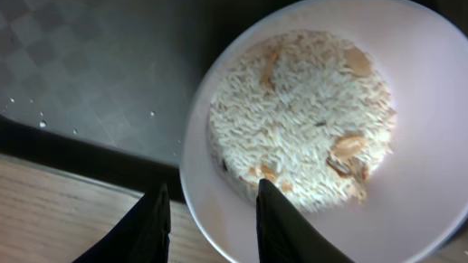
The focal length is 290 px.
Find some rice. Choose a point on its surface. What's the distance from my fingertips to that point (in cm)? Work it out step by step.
Where the fingertips would meet: at (206, 206), depth ≈ 9.5 cm
Rice: at (279, 121), depth ≈ 14.4 cm
Forward = object depth − fingertip depth = 14.4 − 9.5 = 4.9 cm
Right of the fingertips ≈ 3.5 cm
Down from the fingertips ≈ -2.4 cm
Distance = √(forward² + right² + down²) = √(4.9² + 3.5² + (-2.4)²) = 6.5 cm
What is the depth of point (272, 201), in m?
0.077
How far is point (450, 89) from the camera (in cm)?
12.1
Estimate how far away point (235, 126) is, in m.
0.145
